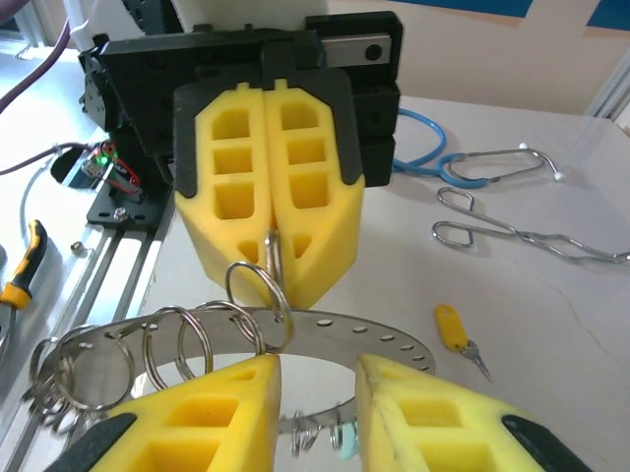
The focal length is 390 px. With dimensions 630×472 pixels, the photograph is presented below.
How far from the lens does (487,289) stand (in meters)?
0.39

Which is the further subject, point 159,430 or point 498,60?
point 498,60

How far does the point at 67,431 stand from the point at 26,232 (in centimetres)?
20.8

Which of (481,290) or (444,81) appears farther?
(444,81)

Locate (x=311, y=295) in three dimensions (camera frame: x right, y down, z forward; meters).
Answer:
(0.000, 0.016, 0.103)

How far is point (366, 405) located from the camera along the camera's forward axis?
76mm

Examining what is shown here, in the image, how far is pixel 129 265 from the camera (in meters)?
0.36

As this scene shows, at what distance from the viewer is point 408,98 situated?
65.4cm

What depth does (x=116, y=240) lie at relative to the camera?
0.38 metres

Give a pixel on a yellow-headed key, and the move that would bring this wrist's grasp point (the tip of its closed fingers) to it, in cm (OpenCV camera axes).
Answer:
(451, 326), offset (12.3, 4.8, 25.2)

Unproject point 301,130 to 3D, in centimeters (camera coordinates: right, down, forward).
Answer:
(-0.3, -3.0, 10.9)

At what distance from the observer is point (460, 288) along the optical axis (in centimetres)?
38.4

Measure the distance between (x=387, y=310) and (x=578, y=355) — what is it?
0.581 ft

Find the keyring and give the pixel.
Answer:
[325, 334]

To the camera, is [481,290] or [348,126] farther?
[481,290]

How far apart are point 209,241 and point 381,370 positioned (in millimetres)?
51

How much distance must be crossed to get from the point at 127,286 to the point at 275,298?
298 mm

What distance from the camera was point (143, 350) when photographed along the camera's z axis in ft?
0.32

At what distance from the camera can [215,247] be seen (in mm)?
97
